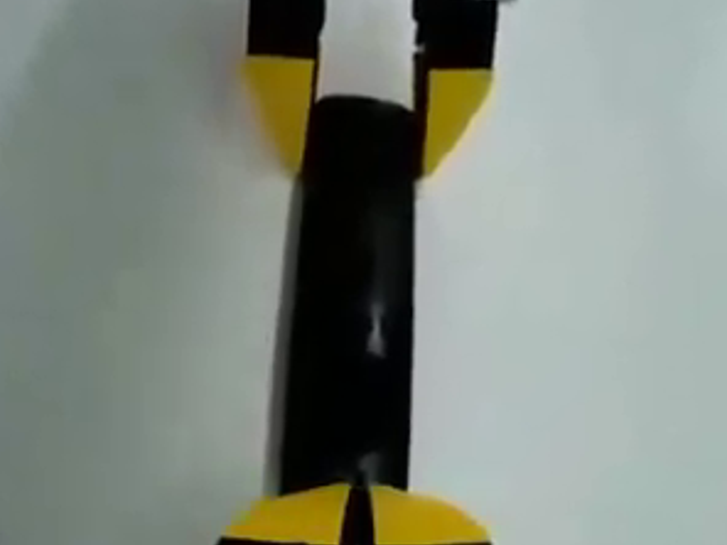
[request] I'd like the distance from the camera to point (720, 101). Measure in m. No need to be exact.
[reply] The depth is 0.24 metres.
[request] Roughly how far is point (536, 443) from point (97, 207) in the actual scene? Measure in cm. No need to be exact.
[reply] Close to 17 centimetres.
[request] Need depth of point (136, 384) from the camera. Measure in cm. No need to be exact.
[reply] 15 centimetres or so.
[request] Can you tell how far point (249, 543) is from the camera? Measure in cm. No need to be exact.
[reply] Around 8 centimetres.
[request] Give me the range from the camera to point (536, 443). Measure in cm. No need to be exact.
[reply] 16 centimetres.
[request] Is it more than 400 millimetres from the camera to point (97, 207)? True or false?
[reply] False
